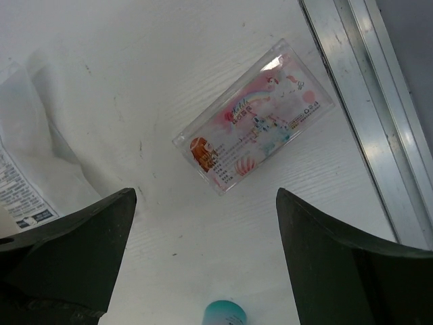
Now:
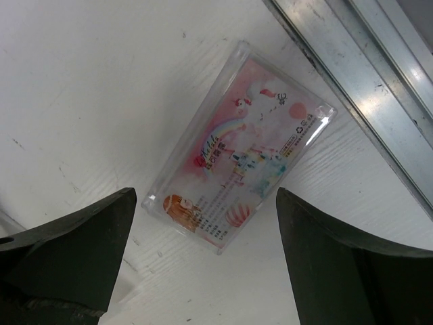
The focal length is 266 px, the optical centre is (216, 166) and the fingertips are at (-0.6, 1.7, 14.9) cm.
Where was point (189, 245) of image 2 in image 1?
[199, 183]
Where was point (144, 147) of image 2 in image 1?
[189, 97]
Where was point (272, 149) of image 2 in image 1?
[284, 121]
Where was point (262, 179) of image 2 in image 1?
[270, 141]
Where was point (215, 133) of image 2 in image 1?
[247, 97]
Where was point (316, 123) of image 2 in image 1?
[319, 109]
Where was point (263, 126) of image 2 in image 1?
[282, 101]
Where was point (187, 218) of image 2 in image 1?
[205, 159]
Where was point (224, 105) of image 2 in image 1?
[259, 79]
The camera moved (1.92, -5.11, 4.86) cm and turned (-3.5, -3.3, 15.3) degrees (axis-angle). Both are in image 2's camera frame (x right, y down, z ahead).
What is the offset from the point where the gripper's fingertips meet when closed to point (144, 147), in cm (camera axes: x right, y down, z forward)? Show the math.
Same point in image 1: (189, 97)
Lens distortion: small
Without the rotation = (189, 97) rotated by (3.5, 3.3, -15.3) degrees = (184, 88)
Shift in y = 88 - 147 = -59 px
Pixels from centre = 88 - 166 = -78 px
Depth = (focal length * move down - pixels from centre * move ahead) / shift = (266 * (-5.11) - (-78) * 4.86) / (-59) = (-1359.26 - (-379.08)) / (-59) = -980.18 / (-59) = 16.6 cm
Right of the camera = (x - centre x) * depth / focal length = (144 - 216) * 16.6 / 266 = -4.5 cm
Down from the camera = (y - centre y) * depth / focal length = (147 - 166) * 16.6 / 266 = -1.2 cm
From the fingertips = (right, down, depth) - fingertips = (-4.5, -1.2, 16.6) - (-0.6, 1.7, 14.9) = (-3.9, -2.9, 1.7) cm
Would closing now pinch that exact spot? no
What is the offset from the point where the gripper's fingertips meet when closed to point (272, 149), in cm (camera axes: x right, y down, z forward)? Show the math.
Same point in image 1: (284, 121)
Lens distortion: small
Without the rotation = (284, 121) rotated by (3.5, 3.3, -15.3) degrees = (284, 84)
Shift in y = 84 - 149 = -65 px
Pixels from centre = 84 - 166 = -82 px
Depth = (focal length * move down - pixels from centre * move ahead) / shift = (266 * (-5.11) - (-82) * 4.86) / (-65) = (-1359.26 - (-398.52)) / (-65) = -960.74 / (-65) = 14.8 cm
Right of the camera = (x - centre x) * depth / focal length = (272 - 216) * 14.8 / 266 = 3.1 cm
Down from the camera = (y - centre y) * depth / focal length = (149 - 166) * 14.8 / 266 = -0.9 cm
From the fingertips = (right, down, depth) - fingertips = (3.1, -0.9, 14.8) - (-0.6, 1.7, 14.9) = (3.7, -2.6, -0.1) cm
Would closing now pinch that exact spot? no
